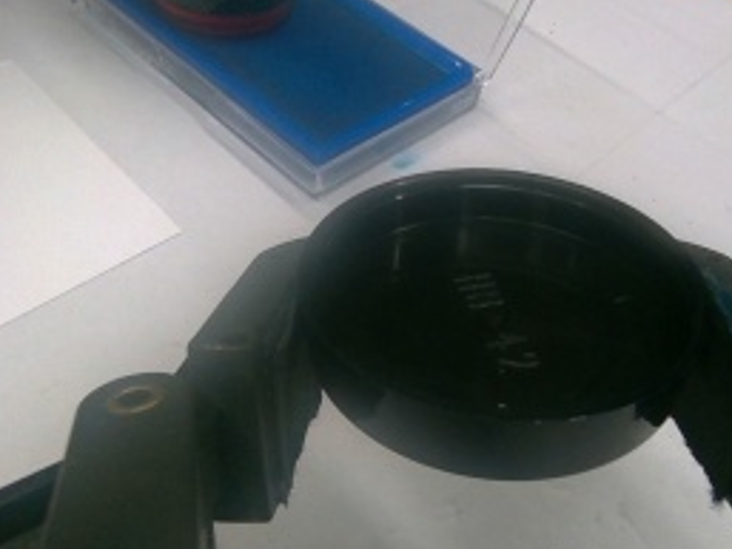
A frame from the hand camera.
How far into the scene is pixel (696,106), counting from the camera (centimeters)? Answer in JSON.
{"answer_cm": 26.8}
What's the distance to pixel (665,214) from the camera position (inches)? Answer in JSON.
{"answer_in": 8.7}
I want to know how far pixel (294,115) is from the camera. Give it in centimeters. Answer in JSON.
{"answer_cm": 20.9}
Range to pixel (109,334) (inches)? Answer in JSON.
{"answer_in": 6.6}
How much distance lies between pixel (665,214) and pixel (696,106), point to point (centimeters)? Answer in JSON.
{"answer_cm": 8.3}
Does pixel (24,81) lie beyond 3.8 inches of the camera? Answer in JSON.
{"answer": true}
